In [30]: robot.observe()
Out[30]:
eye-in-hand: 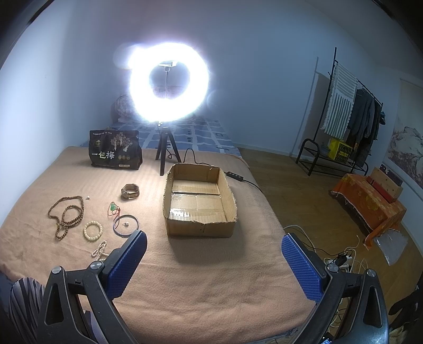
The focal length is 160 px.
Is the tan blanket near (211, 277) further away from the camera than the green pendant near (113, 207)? No.
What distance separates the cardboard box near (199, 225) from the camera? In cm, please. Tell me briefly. About 34.3 centimetres.
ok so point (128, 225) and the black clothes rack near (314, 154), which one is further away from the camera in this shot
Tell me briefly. The farther one is the black clothes rack near (314, 154).
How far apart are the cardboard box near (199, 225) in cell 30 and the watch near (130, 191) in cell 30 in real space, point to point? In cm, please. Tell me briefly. Best guess: 27.8 centimetres.
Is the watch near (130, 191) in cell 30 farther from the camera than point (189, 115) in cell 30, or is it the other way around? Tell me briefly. Point (189, 115) in cell 30 is farther.
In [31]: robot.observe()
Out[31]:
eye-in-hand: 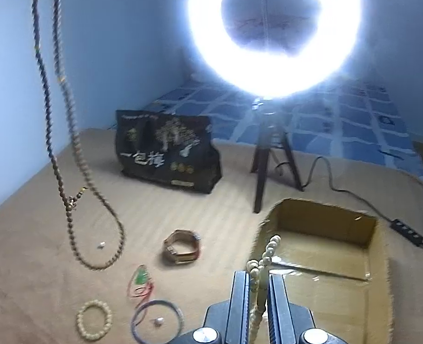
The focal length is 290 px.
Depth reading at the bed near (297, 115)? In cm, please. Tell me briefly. About 94.4 centimetres from the camera.
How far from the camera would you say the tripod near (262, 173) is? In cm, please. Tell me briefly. Roughly 51.0 centimetres from the viewpoint.
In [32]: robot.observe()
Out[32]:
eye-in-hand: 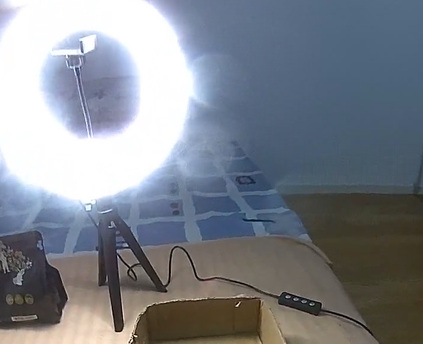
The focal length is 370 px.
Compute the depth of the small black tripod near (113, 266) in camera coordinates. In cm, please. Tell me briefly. Looks like 51.8 centimetres.
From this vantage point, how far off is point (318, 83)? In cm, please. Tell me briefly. The depth is 180.8 centimetres.
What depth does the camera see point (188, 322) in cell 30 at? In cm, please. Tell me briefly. Close to 20.6 centimetres.
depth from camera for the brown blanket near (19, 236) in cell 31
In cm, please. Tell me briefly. Maybe 49.1 centimetres.
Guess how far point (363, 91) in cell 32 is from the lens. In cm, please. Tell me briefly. 183.7 centimetres from the camera.
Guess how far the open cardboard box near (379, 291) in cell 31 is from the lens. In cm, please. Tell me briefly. Maybe 29.6 centimetres.
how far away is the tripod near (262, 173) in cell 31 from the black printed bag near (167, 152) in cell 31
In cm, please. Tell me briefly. Close to 19.7 centimetres.
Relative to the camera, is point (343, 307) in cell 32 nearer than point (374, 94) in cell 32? Yes.
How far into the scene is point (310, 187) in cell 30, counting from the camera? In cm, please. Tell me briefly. Maybe 144.2 centimetres.
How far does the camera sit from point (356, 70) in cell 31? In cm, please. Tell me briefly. It's roughly 145.7 centimetres from the lens.
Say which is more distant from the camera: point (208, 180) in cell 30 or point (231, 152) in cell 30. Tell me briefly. point (231, 152) in cell 30
